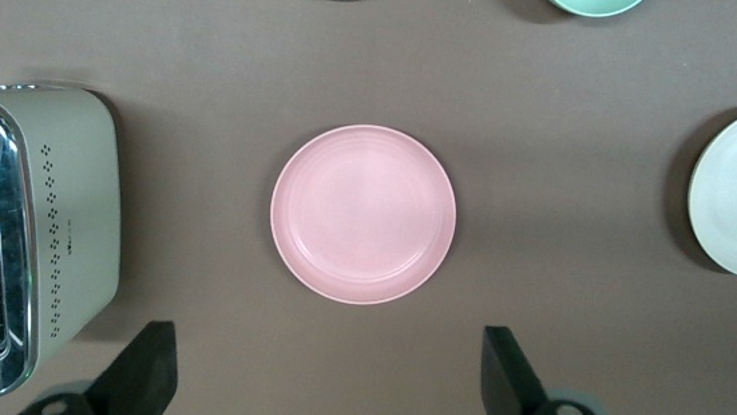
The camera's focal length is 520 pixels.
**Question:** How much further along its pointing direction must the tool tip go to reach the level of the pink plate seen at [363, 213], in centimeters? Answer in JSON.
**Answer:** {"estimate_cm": 41}

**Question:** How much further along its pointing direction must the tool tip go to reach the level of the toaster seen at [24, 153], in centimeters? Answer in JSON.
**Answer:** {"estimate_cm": 24}

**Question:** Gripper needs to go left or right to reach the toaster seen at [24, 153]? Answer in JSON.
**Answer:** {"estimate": "left"}

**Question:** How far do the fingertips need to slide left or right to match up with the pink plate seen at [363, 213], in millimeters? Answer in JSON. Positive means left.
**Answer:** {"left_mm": -10}

